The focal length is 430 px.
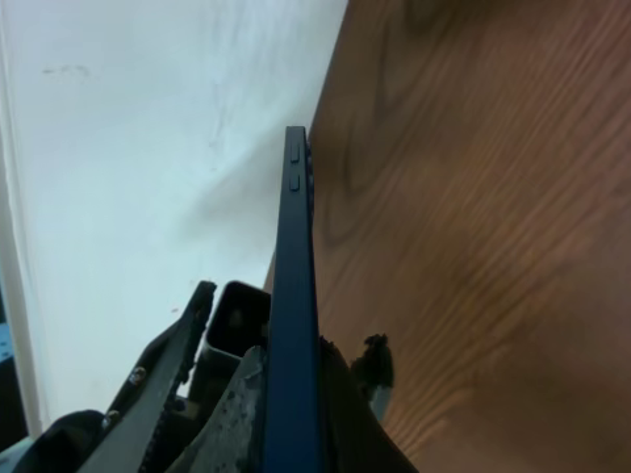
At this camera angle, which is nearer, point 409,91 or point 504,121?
point 504,121

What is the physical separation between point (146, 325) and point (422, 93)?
0.470 metres

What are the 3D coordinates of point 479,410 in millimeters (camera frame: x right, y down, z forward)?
(179, 192, 480)

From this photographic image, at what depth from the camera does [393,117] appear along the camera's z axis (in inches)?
19.20

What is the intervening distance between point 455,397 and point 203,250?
14.49 inches

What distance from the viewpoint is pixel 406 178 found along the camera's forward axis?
49.0cm

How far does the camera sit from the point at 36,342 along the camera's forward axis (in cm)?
48.4

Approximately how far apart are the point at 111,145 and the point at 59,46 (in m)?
0.102

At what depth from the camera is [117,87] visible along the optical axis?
39.2cm

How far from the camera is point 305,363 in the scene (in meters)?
0.079

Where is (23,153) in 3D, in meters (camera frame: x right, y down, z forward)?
(-0.269, -0.077, 0.373)

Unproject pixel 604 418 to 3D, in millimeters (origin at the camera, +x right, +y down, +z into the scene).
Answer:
(252, 160, 388)

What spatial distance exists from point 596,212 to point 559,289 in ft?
0.250

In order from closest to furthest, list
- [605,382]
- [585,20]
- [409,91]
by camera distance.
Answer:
[585,20] < [605,382] < [409,91]

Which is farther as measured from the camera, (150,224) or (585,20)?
(150,224)

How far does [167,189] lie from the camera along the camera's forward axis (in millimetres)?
494

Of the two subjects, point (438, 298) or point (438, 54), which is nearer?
point (438, 54)

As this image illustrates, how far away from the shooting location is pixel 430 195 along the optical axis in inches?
18.61

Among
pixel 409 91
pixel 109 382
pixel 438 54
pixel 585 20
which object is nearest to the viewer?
pixel 585 20

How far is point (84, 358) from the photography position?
55.4 cm

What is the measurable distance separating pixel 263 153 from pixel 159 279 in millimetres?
220

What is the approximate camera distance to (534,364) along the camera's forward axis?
16.67 inches

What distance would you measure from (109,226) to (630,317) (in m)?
0.508
